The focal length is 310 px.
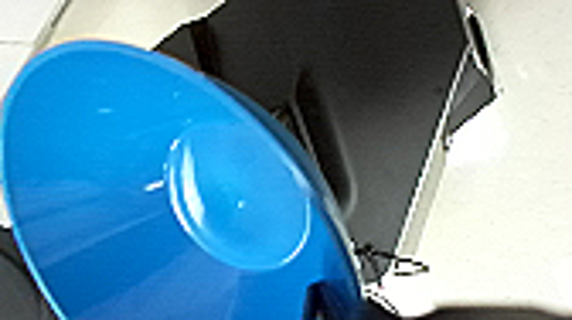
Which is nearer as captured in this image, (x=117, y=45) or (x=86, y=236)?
(x=117, y=45)

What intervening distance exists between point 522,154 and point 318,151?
0.448 metres

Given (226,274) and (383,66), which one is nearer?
(226,274)

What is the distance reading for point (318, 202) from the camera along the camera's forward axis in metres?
0.099

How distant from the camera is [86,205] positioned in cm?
18.0

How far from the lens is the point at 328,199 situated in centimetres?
10.3

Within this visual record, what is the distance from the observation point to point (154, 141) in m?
0.186

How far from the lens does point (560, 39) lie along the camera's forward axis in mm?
546

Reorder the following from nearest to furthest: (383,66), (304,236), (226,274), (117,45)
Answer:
(117,45) < (304,236) < (226,274) < (383,66)

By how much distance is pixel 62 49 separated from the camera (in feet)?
0.405

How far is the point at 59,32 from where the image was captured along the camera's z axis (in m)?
1.277

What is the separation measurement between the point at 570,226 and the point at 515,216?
8.9 centimetres

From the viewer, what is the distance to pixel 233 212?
18.7 centimetres

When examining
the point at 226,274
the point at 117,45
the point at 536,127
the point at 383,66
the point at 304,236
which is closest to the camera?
the point at 117,45

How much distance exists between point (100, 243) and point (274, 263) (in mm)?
103

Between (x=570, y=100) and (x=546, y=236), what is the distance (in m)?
0.275

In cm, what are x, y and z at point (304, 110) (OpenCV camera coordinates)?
(3.0, -7.5, 47.0)

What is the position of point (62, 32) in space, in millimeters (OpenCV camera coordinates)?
(-916, -528, 1266)

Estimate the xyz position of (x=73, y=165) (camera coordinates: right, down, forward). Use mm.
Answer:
(-120, 3, 174)

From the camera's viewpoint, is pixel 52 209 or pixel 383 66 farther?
pixel 383 66

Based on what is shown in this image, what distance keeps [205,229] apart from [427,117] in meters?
0.324

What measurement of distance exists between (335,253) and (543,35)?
686 mm

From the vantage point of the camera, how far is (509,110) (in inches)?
23.91
